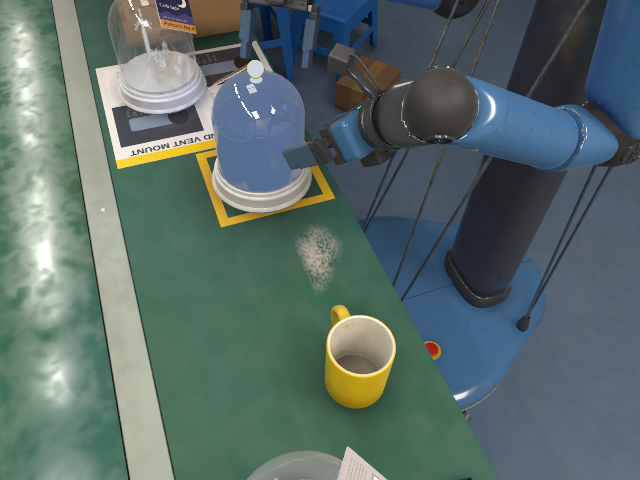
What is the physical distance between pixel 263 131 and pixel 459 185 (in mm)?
1350

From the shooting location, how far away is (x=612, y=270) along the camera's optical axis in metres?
1.798

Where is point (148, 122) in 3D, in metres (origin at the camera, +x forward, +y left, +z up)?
(1.028, 0.310, 0.212)

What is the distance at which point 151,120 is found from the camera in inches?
40.62

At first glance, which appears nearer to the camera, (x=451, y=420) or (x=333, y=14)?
(x=451, y=420)

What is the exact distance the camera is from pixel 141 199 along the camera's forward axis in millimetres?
910

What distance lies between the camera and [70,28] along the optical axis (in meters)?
1.214

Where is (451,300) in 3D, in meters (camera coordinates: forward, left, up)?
(1.382, -0.319, -0.147)

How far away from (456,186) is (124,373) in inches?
60.07

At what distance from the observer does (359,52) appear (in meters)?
2.521

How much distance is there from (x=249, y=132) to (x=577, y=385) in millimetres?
1224

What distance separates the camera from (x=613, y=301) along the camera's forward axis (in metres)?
1.724

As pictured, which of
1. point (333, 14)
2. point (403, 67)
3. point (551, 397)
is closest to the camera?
point (551, 397)

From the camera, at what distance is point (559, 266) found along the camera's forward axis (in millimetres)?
1801

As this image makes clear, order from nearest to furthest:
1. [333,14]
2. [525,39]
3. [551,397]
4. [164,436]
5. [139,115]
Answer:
[164,436] → [525,39] → [139,115] → [551,397] → [333,14]

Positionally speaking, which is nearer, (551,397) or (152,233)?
(152,233)

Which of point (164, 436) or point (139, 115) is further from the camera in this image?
point (139, 115)

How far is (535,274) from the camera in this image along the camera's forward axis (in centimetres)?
144.3

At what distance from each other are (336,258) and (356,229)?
0.216 ft

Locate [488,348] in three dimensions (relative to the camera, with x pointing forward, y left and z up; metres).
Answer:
(1.303, -0.386, -0.248)

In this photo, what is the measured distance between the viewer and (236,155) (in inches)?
32.65

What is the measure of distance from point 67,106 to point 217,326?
57.1 cm

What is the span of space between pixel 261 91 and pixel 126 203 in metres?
0.293
